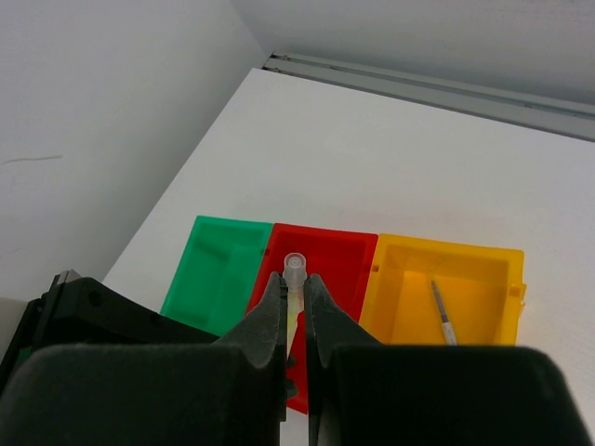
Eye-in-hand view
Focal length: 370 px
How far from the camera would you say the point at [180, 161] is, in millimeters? 770 mm
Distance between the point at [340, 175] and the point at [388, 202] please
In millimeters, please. 81 mm
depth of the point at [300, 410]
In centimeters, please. 36 cm
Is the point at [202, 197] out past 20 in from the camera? yes
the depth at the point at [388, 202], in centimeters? 44 cm
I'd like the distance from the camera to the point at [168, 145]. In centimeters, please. 74 cm
